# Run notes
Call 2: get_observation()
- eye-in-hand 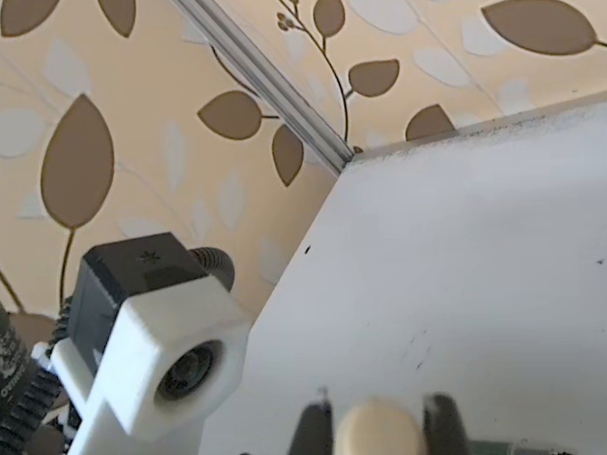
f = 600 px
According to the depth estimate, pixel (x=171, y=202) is 829 mm from the camera.
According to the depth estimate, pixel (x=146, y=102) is 813 mm from the camera.
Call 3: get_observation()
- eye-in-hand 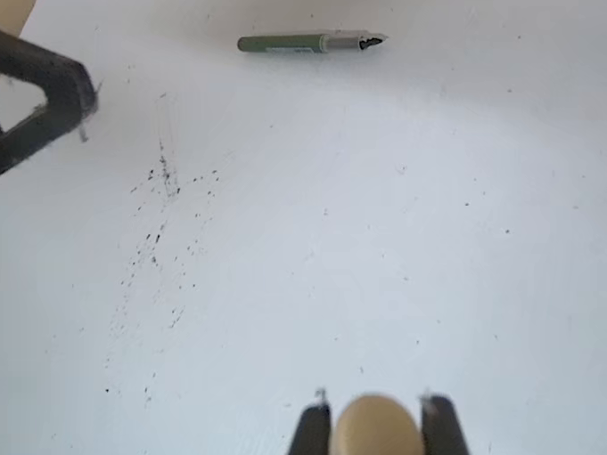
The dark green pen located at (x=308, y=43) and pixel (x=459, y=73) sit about 109 mm from each other.
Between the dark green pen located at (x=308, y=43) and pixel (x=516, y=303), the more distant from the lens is the dark green pen located at (x=308, y=43).
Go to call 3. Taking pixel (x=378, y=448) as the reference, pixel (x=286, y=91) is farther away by 307 mm.
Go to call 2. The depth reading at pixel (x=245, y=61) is 868 mm.
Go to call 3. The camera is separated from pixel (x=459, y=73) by 313 mm.
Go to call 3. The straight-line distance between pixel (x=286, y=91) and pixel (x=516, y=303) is 197 mm.
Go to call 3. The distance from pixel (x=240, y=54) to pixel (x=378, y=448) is 378 mm.
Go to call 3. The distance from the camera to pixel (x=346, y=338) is 328 mm.
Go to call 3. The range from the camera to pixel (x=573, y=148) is 268 mm.
